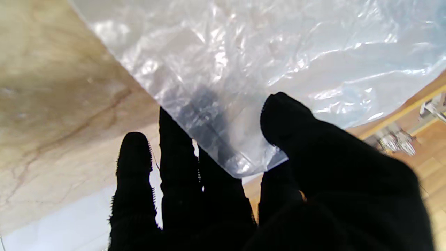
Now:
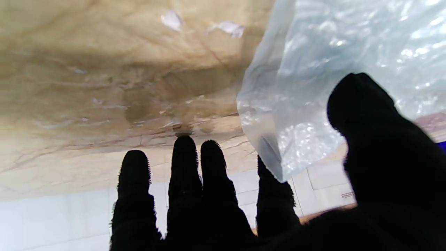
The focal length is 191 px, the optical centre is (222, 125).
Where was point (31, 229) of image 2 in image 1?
[84, 226]
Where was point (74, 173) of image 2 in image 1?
[82, 171]
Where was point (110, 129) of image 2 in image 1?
[61, 117]
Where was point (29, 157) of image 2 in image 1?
[22, 169]
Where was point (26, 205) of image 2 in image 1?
[71, 210]
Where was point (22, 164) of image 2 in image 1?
[24, 178]
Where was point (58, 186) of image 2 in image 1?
[81, 186]
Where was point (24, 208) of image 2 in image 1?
[70, 213]
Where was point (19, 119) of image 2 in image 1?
out of view
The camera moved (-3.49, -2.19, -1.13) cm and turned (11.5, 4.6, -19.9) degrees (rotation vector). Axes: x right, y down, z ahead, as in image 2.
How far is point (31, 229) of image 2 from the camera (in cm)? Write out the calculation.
Same point in image 1: (84, 226)
Lens distortion: too large to triangulate
Depth by eye: about 31.6 cm
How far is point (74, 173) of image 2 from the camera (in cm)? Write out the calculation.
Same point in image 1: (82, 171)
Lens distortion: small
With the camera's turn undone = (82, 171) rotated by (-11.5, -4.6, 19.9) degrees = (34, 157)
Shift in x = 34 - 74 = -40 px
Pixels from centre = 34 - 222 = -188 px
Depth = (focal length * move right - pixels from centre * move ahead) / shift = (191 * (-3.49) - (-188) * (-1.13)) / (-40) = (-666.59 - 212.44) / (-40) = -879.03 / (-40) = 22.0 cm
